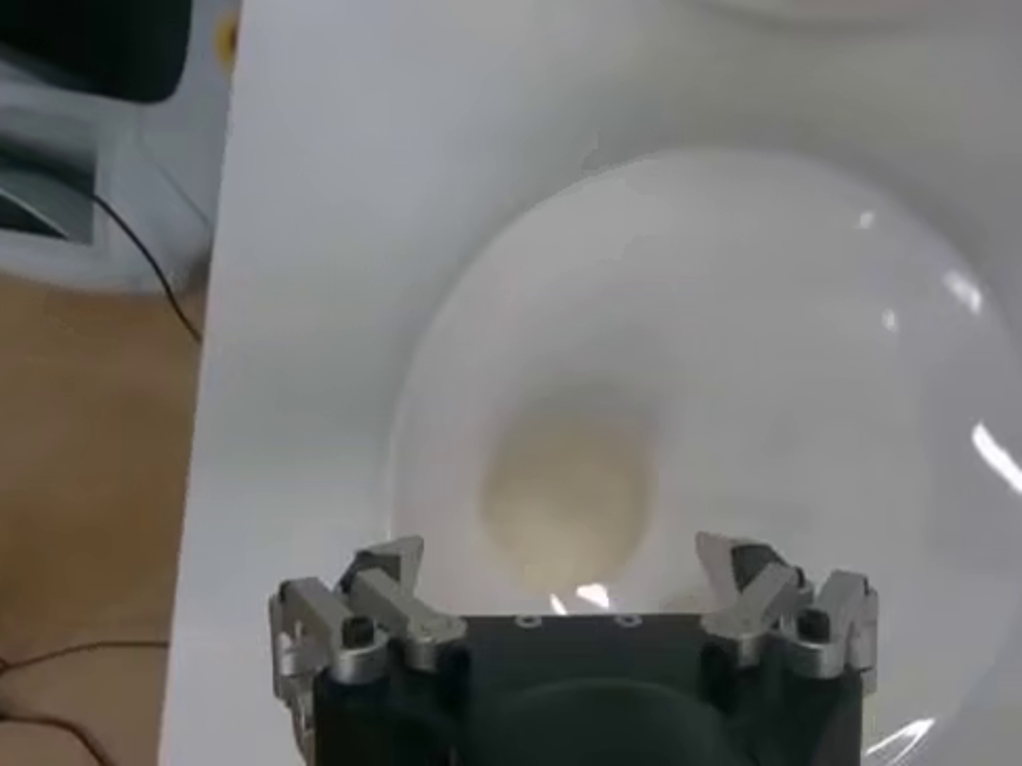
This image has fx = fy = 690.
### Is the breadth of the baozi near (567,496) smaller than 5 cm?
no

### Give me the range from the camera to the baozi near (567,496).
12.9 in or so.

